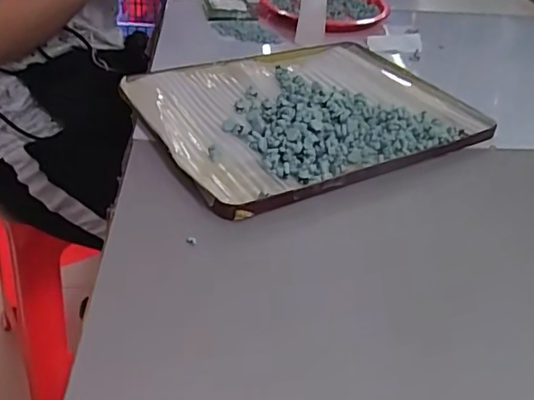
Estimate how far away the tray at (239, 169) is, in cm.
55.5
